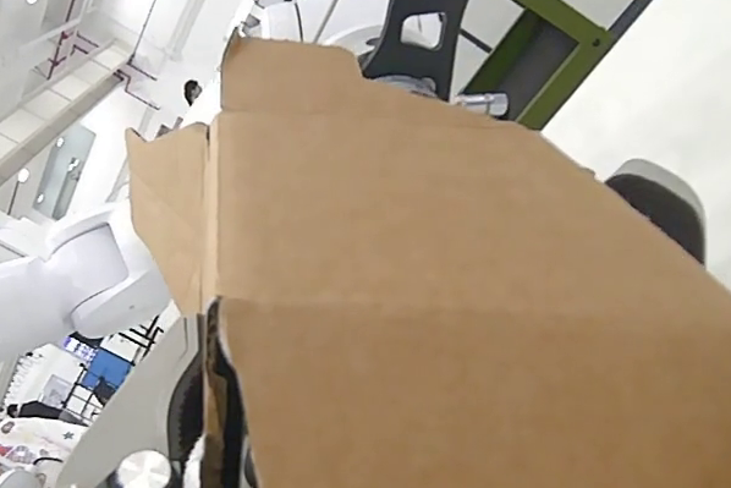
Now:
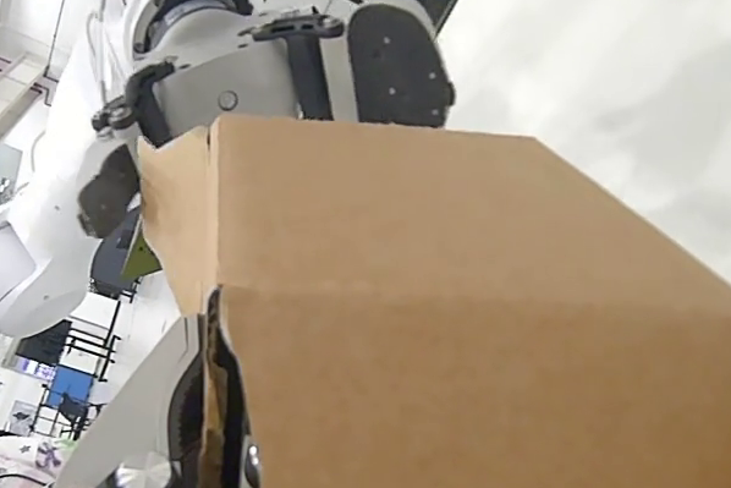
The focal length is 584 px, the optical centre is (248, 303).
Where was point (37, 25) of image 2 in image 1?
[128, 13]
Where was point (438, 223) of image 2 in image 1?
moved
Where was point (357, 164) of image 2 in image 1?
moved
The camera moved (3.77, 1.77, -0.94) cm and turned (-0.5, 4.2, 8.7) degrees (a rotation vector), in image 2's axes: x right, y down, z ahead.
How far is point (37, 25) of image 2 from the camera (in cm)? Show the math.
In image 1: (128, 13)
Lens distortion: small
With the camera's turn undone = (128, 13) rotated by (0.5, -4.2, -8.7) degrees = (38, 26)
Disparity in x = 38 - 37 = 1 px, too small to triangulate
Estimated depth: about 547.4 cm
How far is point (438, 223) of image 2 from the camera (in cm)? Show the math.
In image 1: it moved, so can't triangulate
Estimated depth: about 9.5 cm
